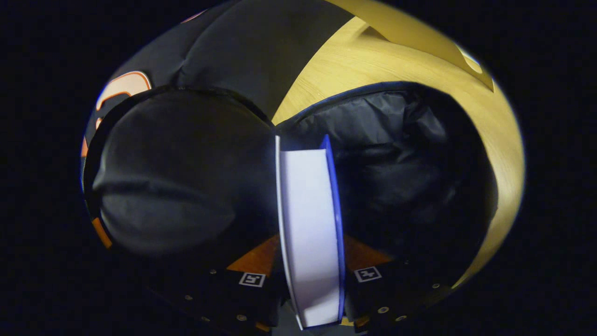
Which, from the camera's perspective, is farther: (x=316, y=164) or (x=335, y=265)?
(x=316, y=164)

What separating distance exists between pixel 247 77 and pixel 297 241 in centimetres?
41.2

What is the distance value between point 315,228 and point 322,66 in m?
0.398

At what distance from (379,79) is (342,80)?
0.093 m

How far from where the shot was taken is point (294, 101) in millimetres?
384

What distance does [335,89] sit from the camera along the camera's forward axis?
26.7 cm

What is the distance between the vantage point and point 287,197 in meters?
0.095

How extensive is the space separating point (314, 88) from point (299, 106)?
0.072 m

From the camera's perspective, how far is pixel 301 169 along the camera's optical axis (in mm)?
104

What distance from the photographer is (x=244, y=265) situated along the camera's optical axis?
75 millimetres

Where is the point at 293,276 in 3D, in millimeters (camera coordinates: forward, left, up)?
(72, 4, -75)

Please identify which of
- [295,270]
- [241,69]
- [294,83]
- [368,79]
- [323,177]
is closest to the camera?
[295,270]

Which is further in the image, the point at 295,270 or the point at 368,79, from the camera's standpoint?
the point at 368,79

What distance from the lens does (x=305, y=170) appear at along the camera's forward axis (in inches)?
4.07

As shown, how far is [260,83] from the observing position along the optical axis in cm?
33.0

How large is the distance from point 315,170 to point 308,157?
1.3cm

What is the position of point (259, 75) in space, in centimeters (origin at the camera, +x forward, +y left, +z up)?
(30.3, 10.6, 28.8)

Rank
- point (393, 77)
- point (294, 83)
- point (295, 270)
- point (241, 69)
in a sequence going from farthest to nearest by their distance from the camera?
1. point (294, 83)
2. point (241, 69)
3. point (393, 77)
4. point (295, 270)

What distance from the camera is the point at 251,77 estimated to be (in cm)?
29.9

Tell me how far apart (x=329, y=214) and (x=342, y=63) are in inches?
13.66

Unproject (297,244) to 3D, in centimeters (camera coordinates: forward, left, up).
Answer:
(8.3, 0.1, -5.1)

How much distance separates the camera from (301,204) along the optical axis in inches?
3.68
